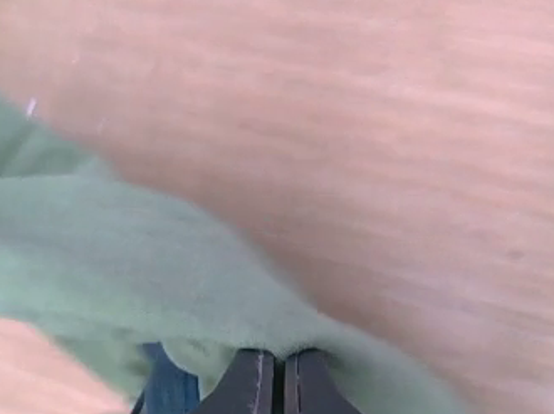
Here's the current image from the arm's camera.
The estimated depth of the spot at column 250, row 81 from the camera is 46.5 cm.
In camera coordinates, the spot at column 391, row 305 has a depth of 40.6 cm.
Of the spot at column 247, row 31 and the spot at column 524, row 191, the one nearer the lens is the spot at column 524, row 191.
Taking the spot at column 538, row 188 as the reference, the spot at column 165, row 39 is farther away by 9.4 cm.
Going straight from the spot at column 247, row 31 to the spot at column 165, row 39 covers 6.3 cm.
